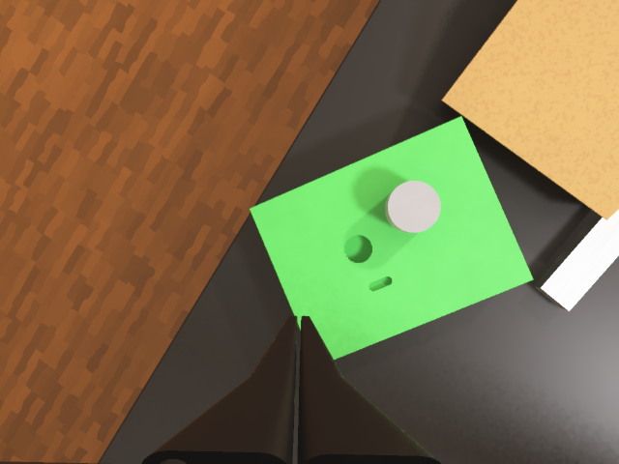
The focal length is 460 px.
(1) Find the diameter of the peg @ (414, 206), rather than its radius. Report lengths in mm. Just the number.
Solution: 37
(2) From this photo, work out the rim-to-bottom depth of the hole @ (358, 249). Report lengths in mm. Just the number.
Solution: 10
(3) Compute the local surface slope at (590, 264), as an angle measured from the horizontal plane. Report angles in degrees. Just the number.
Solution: 0
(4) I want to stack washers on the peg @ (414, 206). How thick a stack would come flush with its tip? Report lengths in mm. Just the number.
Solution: 29
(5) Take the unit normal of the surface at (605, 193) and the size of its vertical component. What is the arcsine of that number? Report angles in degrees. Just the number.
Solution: 68
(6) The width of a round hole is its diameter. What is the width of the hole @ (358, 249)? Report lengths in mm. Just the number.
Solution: 22
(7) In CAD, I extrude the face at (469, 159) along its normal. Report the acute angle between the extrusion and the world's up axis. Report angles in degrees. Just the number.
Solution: 0
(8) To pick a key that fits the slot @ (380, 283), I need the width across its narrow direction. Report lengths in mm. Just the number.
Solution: 7
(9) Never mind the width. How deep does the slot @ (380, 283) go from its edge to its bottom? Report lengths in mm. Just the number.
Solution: 5
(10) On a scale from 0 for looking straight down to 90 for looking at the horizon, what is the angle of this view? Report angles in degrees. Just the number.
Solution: 5
